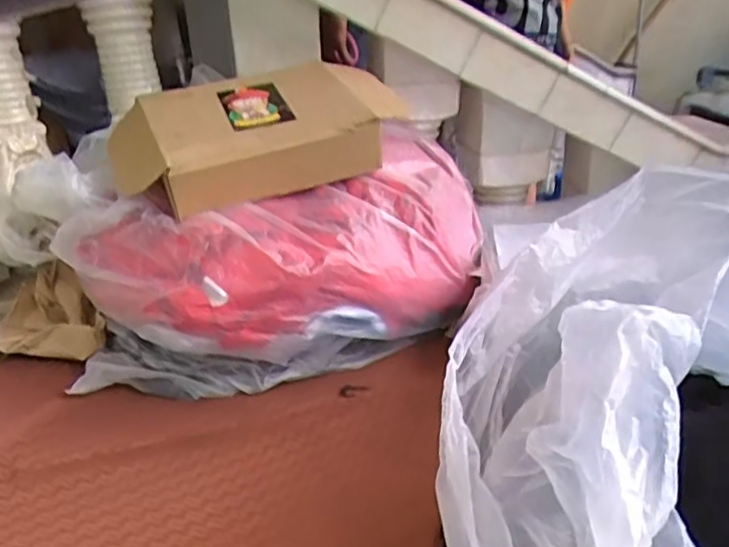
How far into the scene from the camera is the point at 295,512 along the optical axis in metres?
0.64

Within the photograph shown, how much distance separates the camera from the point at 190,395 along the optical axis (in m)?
0.78

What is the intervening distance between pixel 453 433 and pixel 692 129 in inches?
35.05

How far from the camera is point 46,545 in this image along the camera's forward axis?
2.006 ft

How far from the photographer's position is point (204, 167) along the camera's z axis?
28.76 inches

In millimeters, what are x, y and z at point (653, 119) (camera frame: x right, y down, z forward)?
(487, -261, 1082)

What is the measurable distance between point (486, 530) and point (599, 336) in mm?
171

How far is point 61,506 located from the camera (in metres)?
0.66

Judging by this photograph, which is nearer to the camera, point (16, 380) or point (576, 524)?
point (576, 524)

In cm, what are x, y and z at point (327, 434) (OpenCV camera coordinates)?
(-4.2, 18.5, 73.9)

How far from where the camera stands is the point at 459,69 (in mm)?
964

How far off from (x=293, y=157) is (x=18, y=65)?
1.406 ft

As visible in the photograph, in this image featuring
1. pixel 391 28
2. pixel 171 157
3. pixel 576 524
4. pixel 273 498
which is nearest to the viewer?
pixel 576 524

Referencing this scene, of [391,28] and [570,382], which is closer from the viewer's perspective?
[570,382]

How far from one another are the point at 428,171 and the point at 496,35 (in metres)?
0.29

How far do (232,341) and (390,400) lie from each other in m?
0.20

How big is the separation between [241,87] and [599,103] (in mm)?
613

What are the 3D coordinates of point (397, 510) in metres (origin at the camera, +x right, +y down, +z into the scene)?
(0.034, 0.241, 0.653)

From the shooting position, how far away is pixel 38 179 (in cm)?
77.3

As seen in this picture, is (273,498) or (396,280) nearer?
(273,498)

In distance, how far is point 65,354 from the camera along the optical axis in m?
0.81

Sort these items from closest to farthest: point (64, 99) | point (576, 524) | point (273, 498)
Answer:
point (576, 524)
point (273, 498)
point (64, 99)

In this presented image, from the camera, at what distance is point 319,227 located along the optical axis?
773mm
